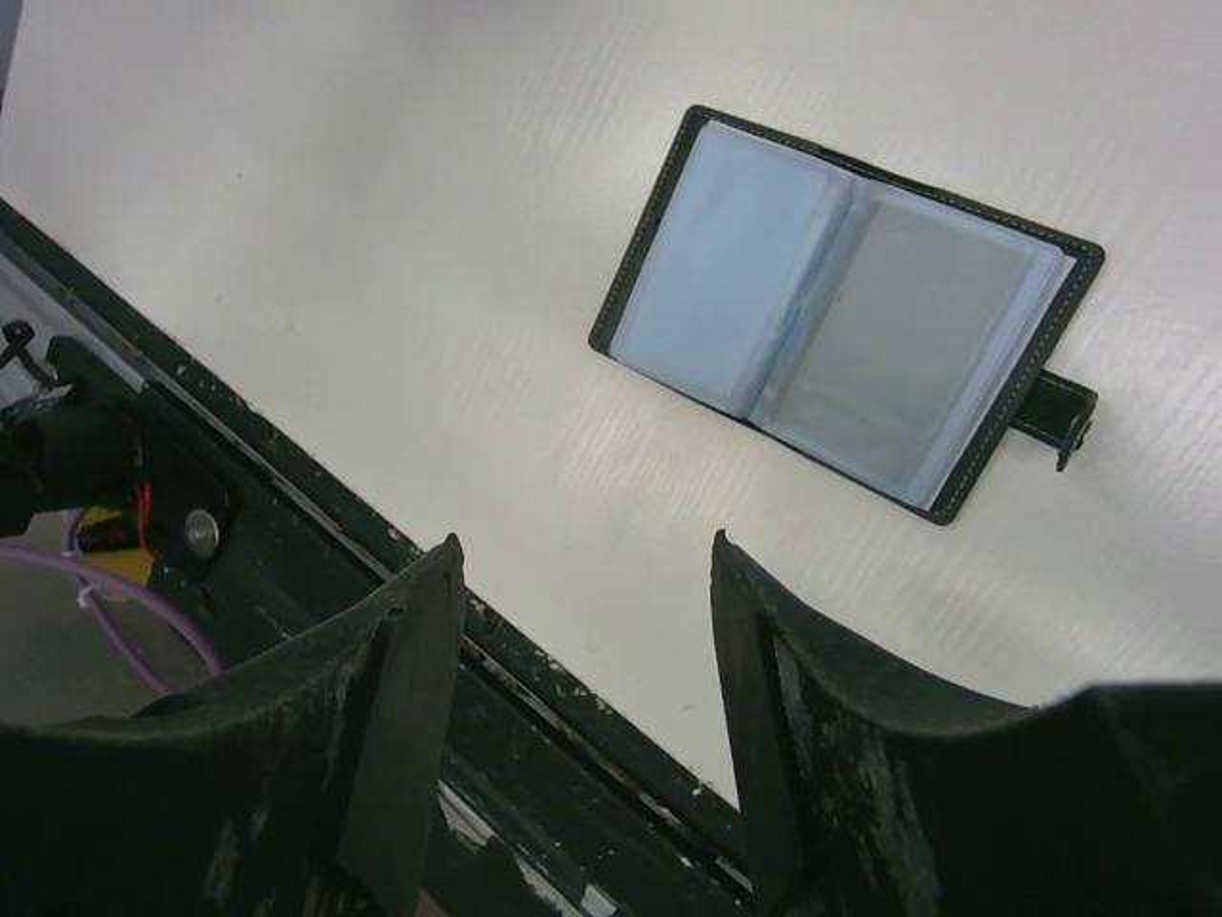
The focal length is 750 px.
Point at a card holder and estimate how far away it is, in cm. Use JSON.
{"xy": [871, 316], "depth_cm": 26.6}
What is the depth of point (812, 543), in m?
0.287
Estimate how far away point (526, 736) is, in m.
0.356
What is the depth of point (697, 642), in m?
0.312
